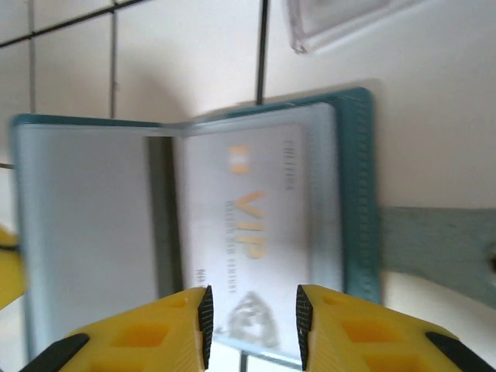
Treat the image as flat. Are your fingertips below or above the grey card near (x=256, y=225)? below
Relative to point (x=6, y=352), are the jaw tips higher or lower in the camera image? higher
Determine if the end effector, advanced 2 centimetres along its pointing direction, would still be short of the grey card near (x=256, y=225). yes
